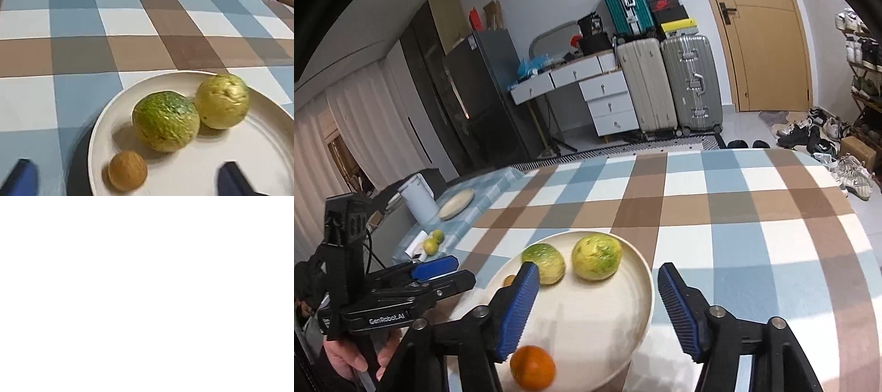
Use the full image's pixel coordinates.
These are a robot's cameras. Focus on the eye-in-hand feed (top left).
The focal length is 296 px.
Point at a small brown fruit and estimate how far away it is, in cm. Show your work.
Position in the image: (128, 171)
Endpoints: (112, 188), (141, 155)
Size in the image = √((141 - 112)² + (188 - 155)²) = 44 px
Real size ≈ 3.0 cm
Distance from the camera = focal length · real size / size in the image = 296 · 3.0 / 44 = 20.2 cm
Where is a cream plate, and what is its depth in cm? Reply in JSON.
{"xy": [278, 168], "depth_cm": 23.2}
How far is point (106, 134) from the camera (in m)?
0.218
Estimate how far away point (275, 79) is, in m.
0.336
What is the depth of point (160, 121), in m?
0.201
